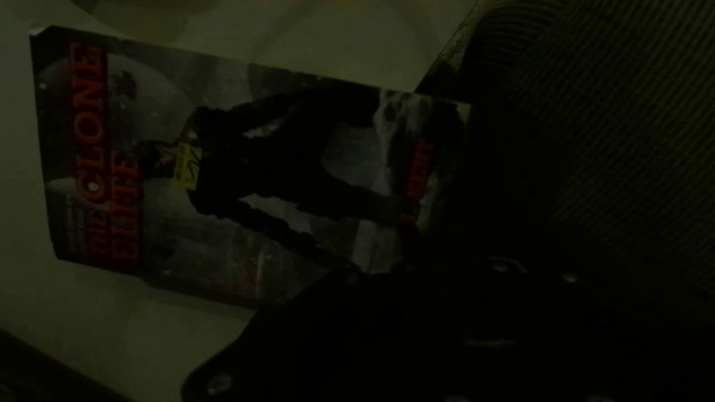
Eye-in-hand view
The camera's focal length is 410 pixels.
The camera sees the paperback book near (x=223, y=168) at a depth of 17cm.
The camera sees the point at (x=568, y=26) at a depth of 25cm.
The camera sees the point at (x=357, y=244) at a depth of 18cm.
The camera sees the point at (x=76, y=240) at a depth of 19cm.
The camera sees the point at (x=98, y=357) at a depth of 24cm.
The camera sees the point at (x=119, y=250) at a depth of 19cm.
